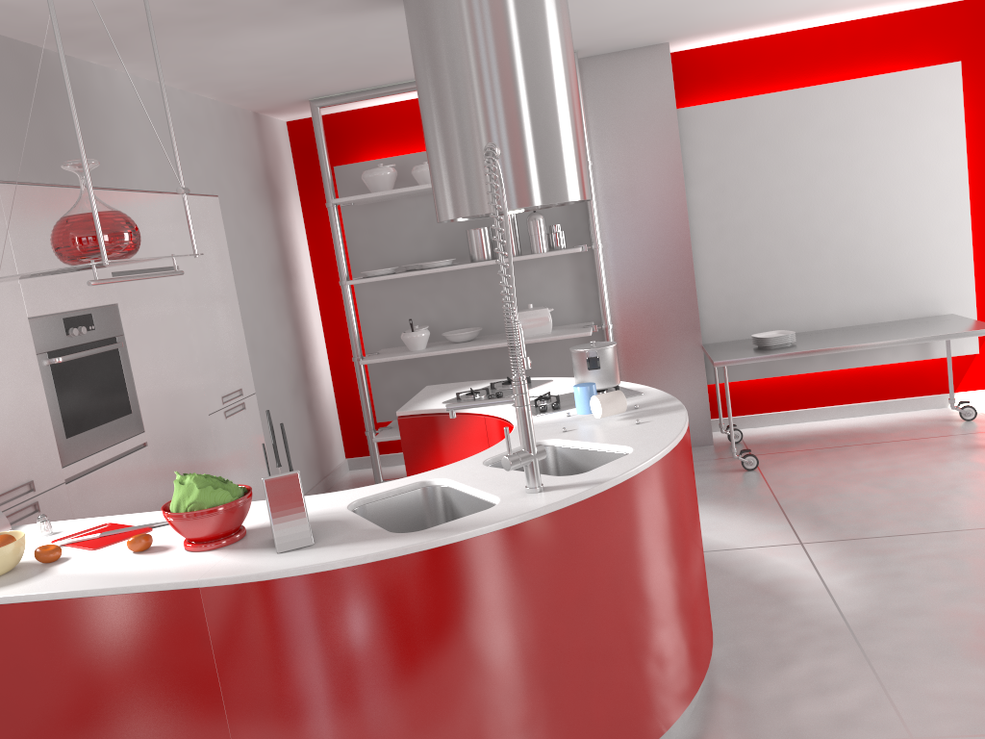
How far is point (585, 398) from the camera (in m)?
3.01
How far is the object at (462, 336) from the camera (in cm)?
565.2
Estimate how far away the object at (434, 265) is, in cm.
538.8
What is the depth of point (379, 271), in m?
5.44
